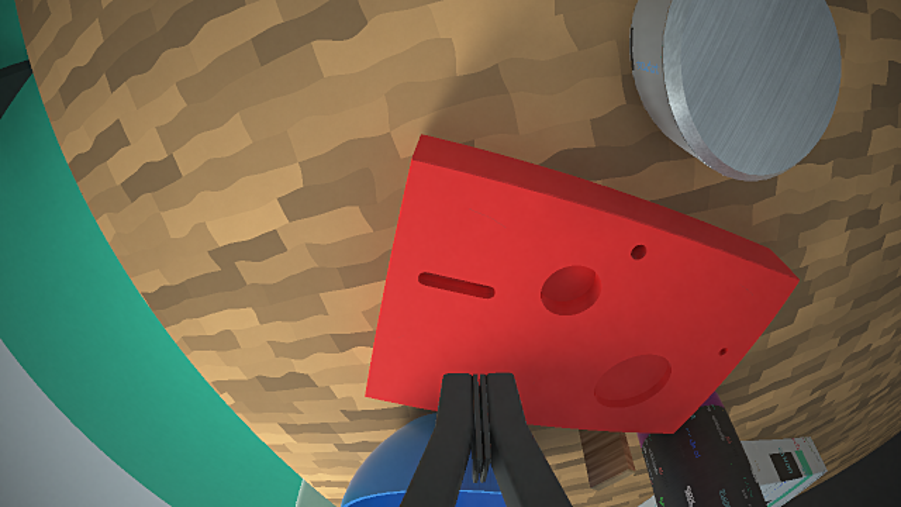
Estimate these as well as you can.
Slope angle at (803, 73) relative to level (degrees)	0
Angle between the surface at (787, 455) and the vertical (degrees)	0
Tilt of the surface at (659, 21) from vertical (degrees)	1
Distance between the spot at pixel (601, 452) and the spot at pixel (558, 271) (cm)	13
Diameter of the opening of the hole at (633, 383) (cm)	4
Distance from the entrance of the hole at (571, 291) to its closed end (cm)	1
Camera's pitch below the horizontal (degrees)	58
